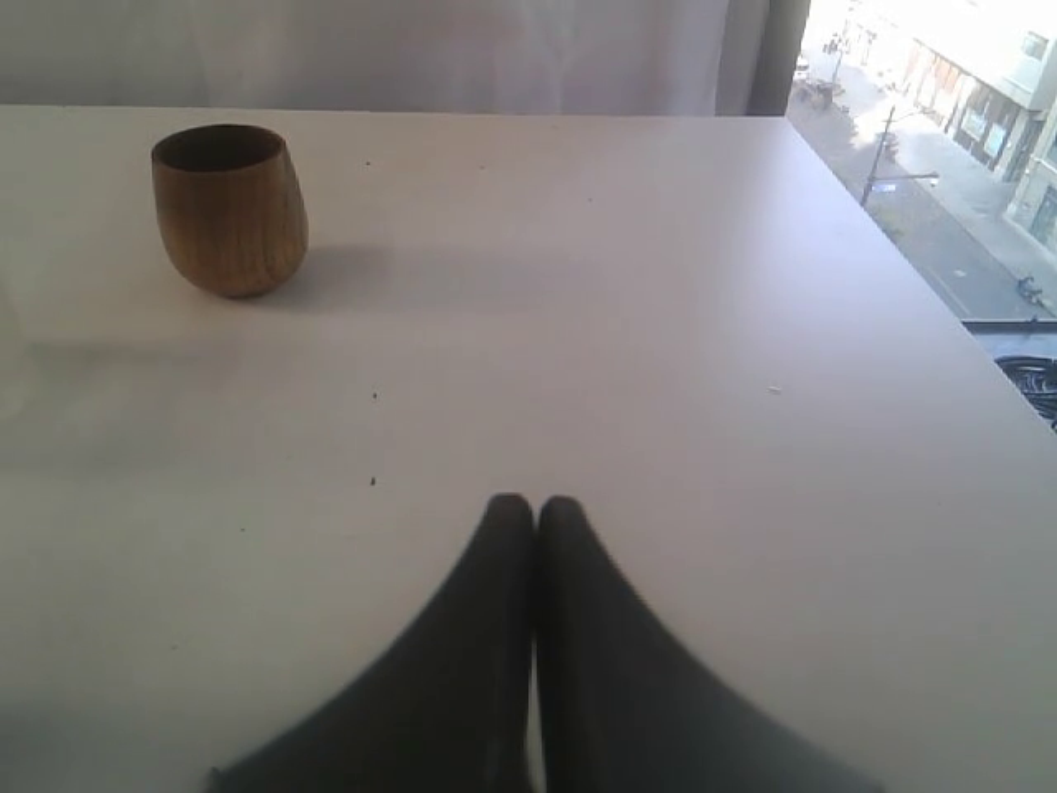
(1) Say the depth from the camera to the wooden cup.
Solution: 16.4 inches
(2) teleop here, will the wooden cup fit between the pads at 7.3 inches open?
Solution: yes
